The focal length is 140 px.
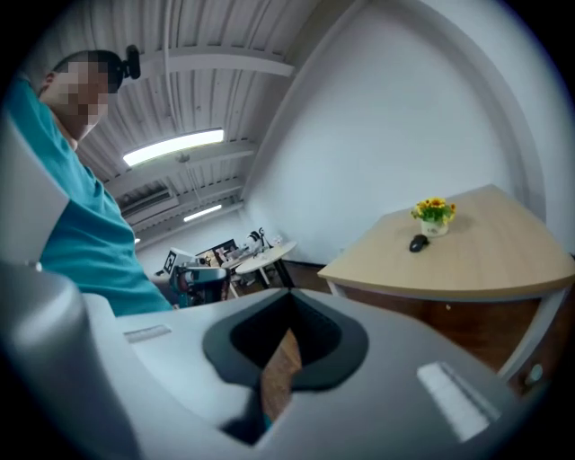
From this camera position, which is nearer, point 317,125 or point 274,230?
point 317,125

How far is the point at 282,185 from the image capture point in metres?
2.446

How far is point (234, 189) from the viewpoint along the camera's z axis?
4049 mm

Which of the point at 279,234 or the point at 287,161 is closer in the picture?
the point at 287,161

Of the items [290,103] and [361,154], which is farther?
[290,103]

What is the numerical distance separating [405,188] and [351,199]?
0.596 metres

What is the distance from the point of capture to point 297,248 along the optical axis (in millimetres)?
2941

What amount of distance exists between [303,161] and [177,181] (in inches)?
118.25

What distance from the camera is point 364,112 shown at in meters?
0.920

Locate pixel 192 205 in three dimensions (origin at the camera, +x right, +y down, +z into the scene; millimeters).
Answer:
(-3284, -750, 4056)

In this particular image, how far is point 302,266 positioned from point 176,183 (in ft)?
11.849

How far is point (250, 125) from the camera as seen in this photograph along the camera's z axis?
2139 millimetres

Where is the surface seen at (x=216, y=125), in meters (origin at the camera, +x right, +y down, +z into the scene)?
(-1.192, -1.674, 1.763)

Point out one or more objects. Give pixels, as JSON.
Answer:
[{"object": "mouse", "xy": [417, 242]}]

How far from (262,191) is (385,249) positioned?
300.4 cm

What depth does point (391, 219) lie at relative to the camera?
96.0 cm

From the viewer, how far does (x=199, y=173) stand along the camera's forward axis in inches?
110.88

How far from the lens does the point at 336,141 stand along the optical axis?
1.293m
